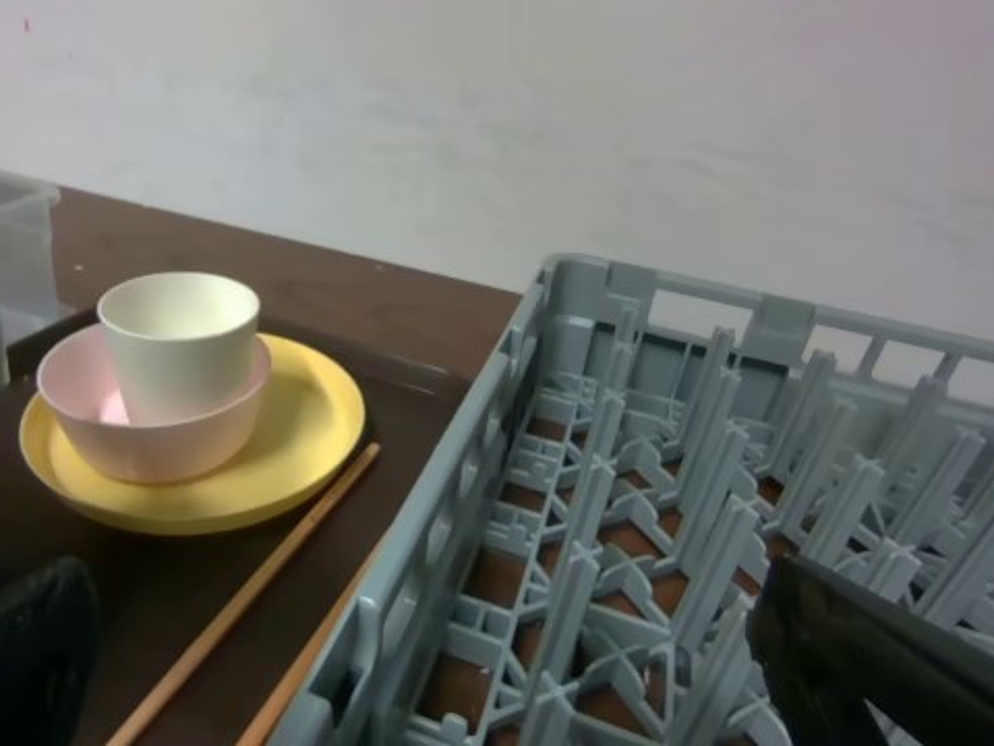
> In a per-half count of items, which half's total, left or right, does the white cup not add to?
right
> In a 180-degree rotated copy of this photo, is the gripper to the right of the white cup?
no
